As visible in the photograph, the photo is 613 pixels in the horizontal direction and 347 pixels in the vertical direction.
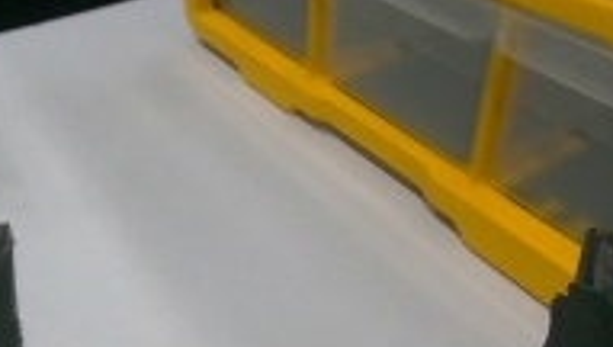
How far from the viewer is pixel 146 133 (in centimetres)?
39.8

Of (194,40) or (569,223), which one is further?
(194,40)

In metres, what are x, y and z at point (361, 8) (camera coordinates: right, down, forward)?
(0.025, -0.079, 0.348)

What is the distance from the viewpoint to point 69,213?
33.9 centimetres

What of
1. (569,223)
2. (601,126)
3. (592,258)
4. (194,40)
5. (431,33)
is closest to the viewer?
(592,258)

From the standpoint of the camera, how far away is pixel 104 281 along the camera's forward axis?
29.9 centimetres

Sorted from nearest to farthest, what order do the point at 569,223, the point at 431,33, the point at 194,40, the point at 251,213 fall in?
the point at 569,223
the point at 431,33
the point at 251,213
the point at 194,40

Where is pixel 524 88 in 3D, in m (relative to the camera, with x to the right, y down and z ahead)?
(0.081, -0.031, 0.278)

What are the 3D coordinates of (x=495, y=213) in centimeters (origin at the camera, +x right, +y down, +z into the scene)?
(7.7, 1.7, 29.9)

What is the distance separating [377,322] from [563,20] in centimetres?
12.8

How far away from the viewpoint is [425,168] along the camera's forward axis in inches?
12.90

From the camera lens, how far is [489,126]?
0.971 feet

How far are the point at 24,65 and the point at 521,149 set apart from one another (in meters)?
0.34

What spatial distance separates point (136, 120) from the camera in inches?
16.13

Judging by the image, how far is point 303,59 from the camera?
15.81 inches

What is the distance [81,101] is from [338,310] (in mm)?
235

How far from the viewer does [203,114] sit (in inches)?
16.24

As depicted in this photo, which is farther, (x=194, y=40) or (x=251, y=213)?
(x=194, y=40)

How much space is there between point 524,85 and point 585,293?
0.19 meters

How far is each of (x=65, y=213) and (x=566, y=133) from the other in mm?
228

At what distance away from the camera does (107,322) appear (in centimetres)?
27.9

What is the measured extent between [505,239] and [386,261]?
0.162 ft
